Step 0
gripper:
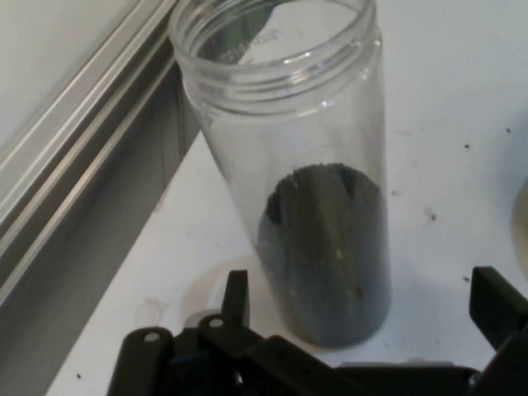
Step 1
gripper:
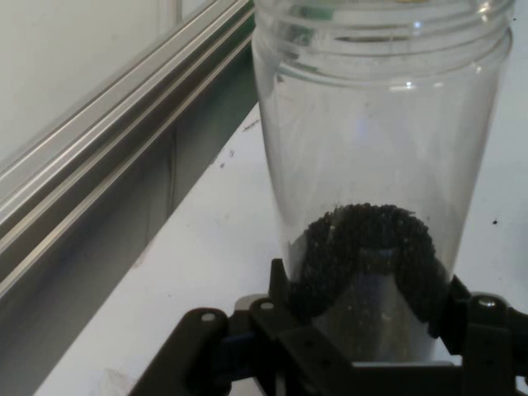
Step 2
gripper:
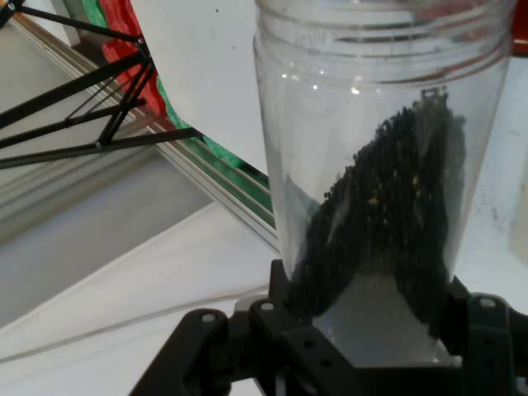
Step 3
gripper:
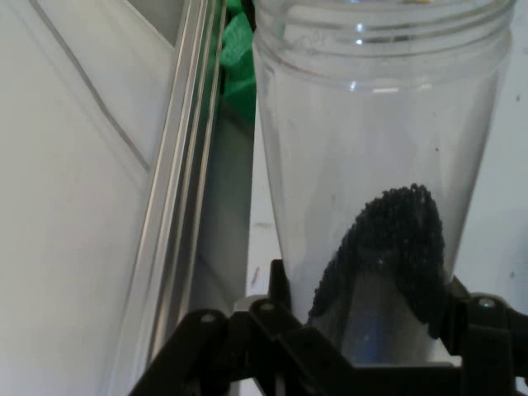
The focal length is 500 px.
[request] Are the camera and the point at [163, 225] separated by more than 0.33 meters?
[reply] Yes
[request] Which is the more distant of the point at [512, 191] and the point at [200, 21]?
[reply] The point at [200, 21]
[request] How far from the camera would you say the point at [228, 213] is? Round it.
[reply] 0.84 meters
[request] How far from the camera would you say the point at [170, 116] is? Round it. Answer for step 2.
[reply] 0.99 meters
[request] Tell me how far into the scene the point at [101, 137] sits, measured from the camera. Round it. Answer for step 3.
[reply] 0.66 meters
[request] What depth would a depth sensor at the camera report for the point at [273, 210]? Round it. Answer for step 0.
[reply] 0.18 meters
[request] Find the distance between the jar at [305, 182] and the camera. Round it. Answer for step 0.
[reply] 0.17 meters
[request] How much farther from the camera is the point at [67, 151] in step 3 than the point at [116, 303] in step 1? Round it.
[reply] 0.32 meters
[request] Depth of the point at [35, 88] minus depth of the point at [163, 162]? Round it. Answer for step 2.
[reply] 0.41 meters
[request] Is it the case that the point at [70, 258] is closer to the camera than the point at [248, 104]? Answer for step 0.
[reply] No
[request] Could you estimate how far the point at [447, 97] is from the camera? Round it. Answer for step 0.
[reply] 0.36 meters
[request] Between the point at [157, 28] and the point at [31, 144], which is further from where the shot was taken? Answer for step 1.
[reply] The point at [157, 28]
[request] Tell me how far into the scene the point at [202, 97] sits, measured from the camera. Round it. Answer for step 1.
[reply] 0.62 meters
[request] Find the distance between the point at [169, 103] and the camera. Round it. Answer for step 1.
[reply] 0.54 meters
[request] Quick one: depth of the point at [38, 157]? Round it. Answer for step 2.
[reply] 0.73 meters
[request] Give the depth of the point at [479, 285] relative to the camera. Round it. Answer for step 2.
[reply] 0.36 meters
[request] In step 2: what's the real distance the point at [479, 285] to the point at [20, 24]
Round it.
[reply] 1.98 meters
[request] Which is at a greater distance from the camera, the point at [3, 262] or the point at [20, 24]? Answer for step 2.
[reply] The point at [20, 24]
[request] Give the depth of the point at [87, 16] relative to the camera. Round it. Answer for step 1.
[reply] 0.52 meters
